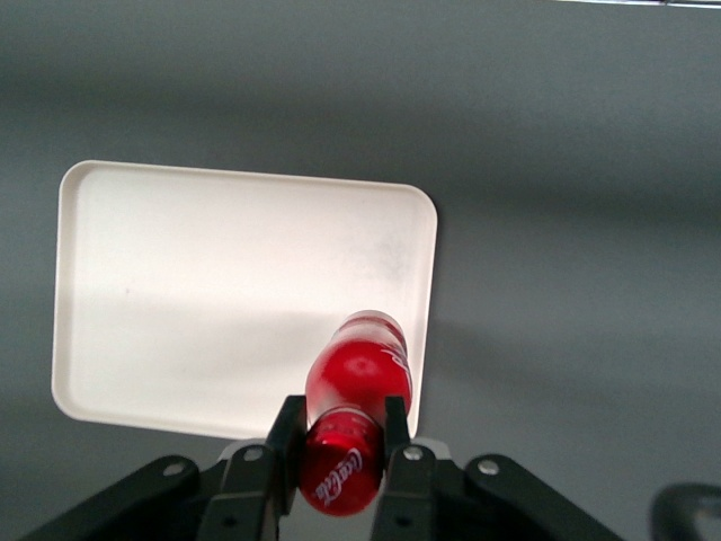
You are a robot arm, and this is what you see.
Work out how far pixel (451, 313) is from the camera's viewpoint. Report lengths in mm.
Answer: 426mm
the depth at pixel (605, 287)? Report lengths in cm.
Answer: 41.6cm
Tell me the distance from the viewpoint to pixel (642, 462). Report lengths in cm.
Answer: 42.3cm
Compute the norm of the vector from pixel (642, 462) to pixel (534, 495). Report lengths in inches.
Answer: 17.0in
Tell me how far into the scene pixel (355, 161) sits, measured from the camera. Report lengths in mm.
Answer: 423mm
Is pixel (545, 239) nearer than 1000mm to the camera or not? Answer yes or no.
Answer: yes
